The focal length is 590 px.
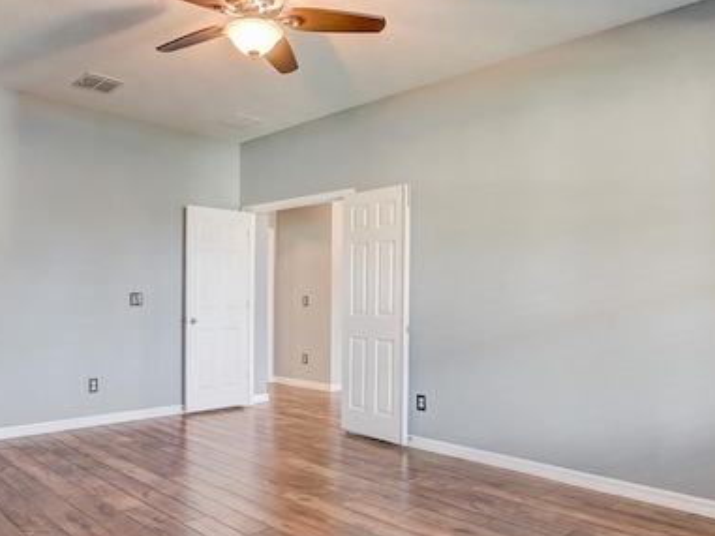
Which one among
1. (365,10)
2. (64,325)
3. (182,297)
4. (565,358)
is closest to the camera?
(365,10)

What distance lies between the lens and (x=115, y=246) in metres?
5.25

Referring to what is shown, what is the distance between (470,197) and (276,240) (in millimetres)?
4055

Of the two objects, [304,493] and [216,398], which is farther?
[216,398]

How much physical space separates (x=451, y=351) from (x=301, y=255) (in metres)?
3.69

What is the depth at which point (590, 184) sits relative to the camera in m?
3.99

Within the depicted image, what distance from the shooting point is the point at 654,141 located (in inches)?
147

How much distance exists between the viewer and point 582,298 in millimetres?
3986

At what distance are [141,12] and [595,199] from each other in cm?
302

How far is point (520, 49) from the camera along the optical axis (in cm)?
415

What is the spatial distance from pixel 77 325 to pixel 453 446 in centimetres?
329

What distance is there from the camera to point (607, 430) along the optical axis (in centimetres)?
384

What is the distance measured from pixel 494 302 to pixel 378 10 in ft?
7.08

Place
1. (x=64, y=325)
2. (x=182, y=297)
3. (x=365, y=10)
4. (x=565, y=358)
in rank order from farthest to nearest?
(x=182, y=297) → (x=64, y=325) → (x=565, y=358) → (x=365, y=10)

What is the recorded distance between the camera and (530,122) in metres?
4.26

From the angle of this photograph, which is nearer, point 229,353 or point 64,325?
point 64,325

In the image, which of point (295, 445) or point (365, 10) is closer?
point (365, 10)

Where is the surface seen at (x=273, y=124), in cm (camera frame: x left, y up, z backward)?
(84, 141, -573)

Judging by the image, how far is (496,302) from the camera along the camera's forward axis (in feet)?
14.4

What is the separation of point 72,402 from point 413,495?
3.10 m

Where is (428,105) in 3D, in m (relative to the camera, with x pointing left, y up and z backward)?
(-0.55, 1.29, -4.78)

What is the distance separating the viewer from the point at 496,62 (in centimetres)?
437

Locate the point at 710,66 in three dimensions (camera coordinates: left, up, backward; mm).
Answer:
(-1944, 1126, -3548)
